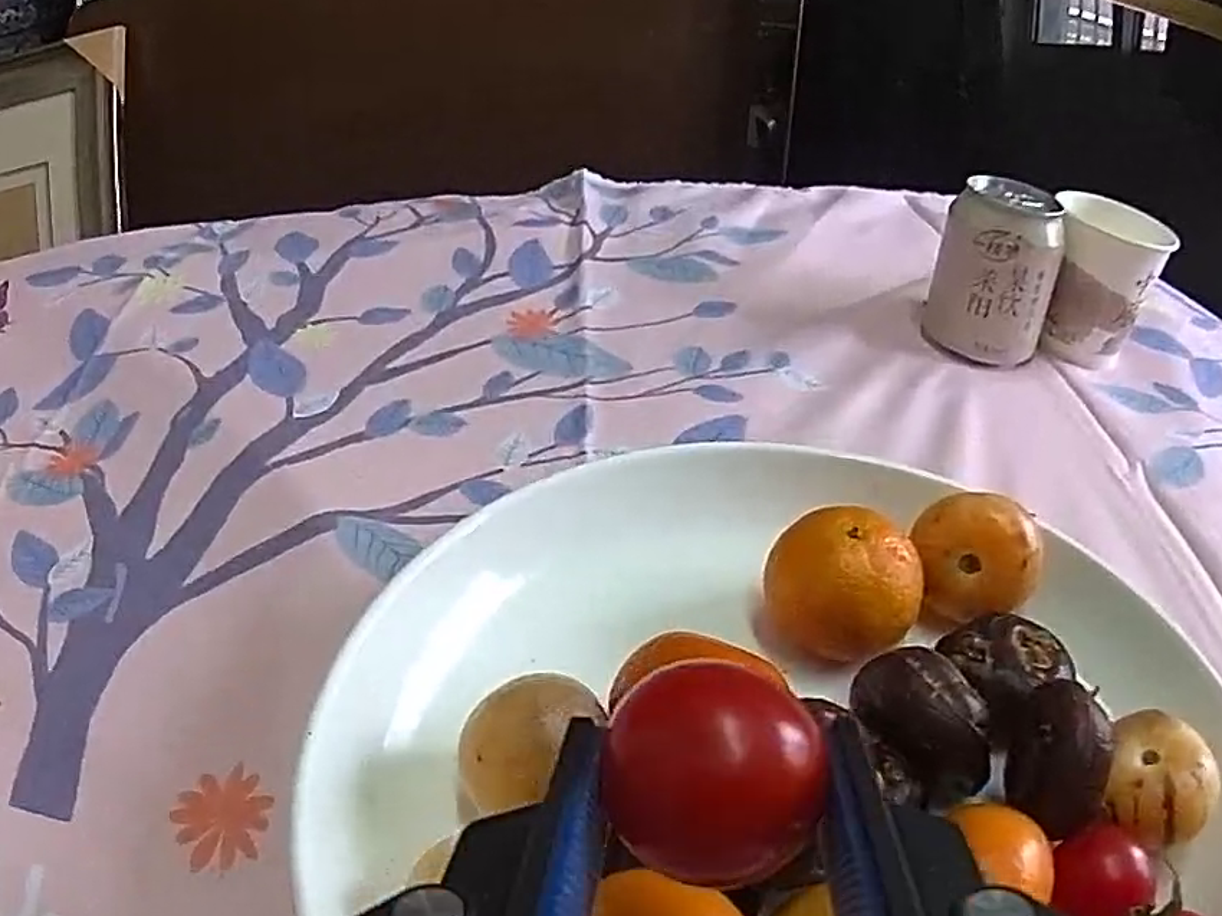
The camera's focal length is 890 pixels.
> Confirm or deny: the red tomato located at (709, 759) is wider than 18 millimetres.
yes
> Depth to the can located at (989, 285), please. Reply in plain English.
424 millimetres.
